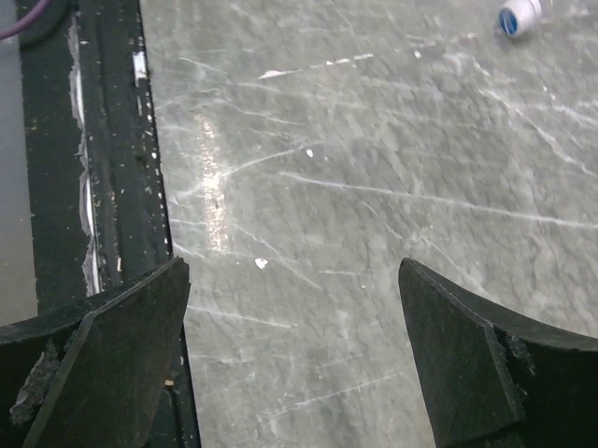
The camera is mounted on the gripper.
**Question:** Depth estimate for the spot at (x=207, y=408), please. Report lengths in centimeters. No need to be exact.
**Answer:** About 29 centimeters.

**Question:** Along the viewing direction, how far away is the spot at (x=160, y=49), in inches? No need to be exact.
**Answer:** About 14 inches.

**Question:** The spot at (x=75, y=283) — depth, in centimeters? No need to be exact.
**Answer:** About 31 centimeters.

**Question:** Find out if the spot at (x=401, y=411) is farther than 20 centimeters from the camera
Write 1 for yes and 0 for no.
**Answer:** 1

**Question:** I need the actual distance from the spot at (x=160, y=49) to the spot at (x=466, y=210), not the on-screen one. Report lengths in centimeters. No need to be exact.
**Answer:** About 32 centimeters.

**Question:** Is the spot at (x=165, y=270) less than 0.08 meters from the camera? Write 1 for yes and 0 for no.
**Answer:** 0

